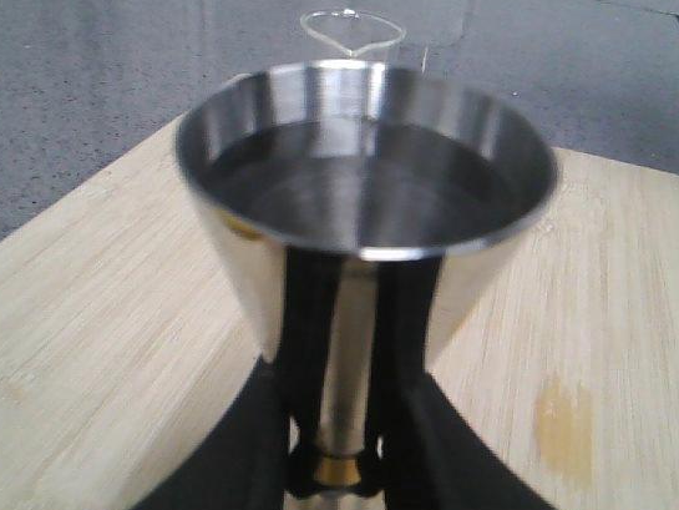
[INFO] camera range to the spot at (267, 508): 7.3 cm
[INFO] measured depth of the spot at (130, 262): 22.8 cm
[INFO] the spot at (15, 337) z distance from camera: 19.5 cm
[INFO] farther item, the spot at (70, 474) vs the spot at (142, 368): the spot at (142, 368)
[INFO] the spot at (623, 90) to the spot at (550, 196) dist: 45.6 cm
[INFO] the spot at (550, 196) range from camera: 8.0 cm
